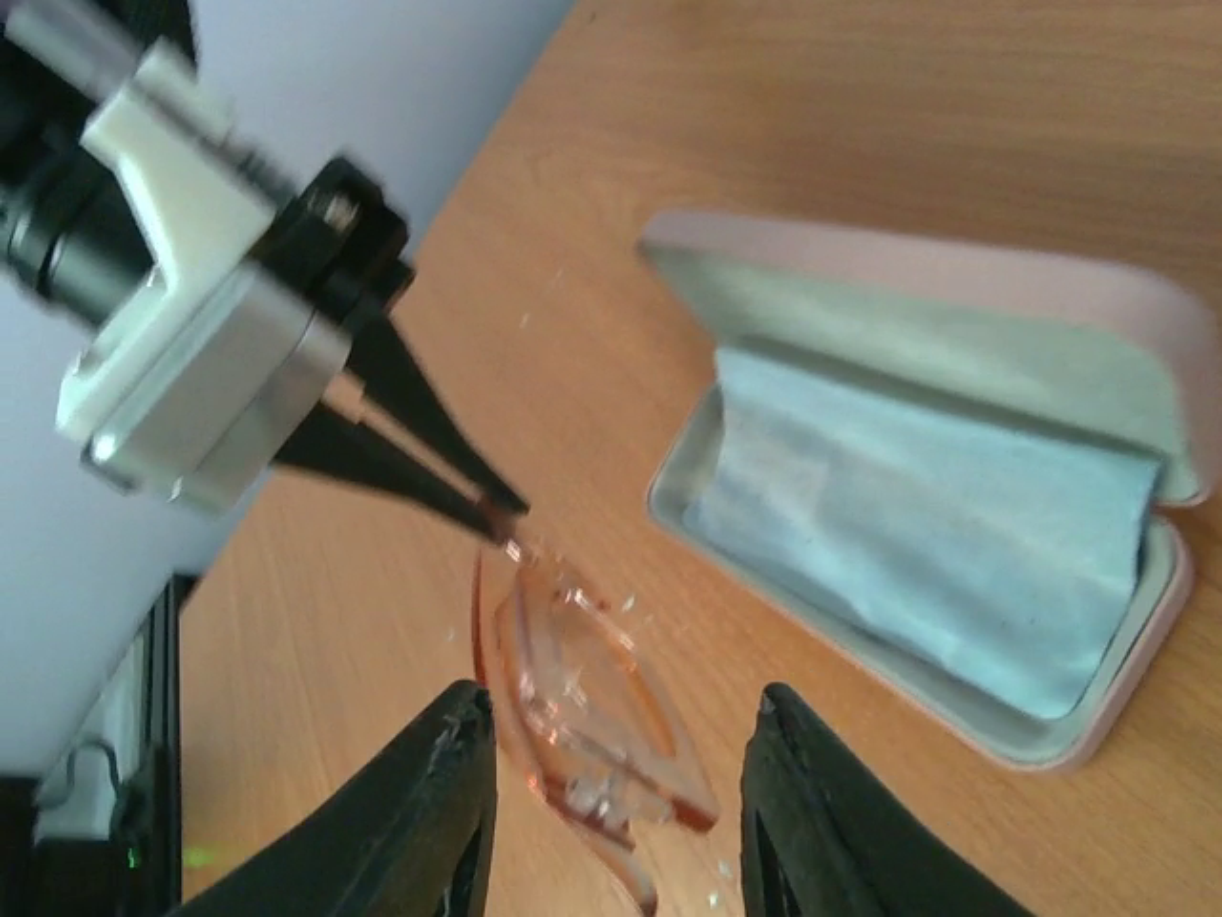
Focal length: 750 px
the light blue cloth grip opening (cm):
6.8
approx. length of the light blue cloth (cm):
13.8
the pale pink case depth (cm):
13.6
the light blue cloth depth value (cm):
20.3
